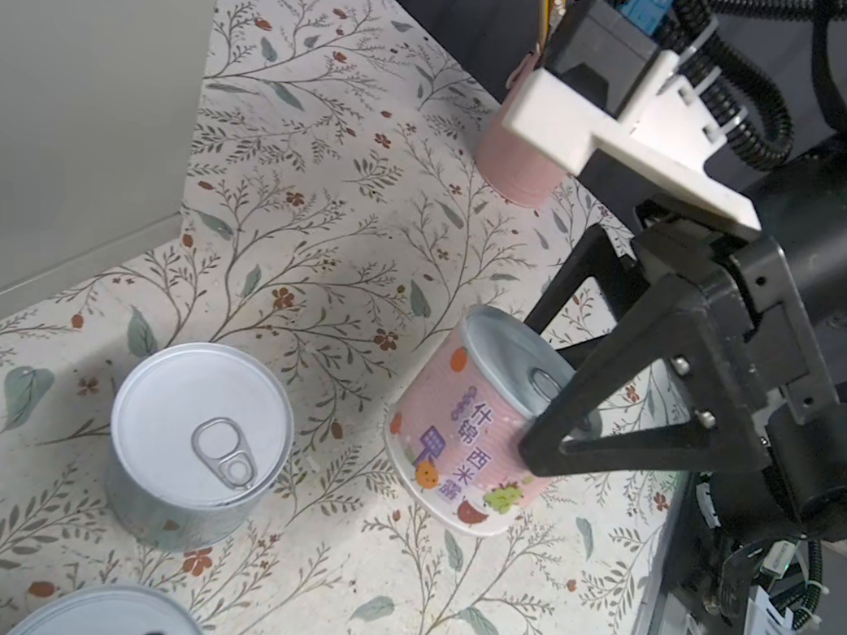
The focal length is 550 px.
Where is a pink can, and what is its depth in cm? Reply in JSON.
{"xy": [492, 377], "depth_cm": 20.5}
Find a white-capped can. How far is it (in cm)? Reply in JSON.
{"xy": [200, 411], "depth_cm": 24.5}
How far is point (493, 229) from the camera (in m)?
0.520
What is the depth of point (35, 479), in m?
0.254
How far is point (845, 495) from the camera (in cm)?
36.0
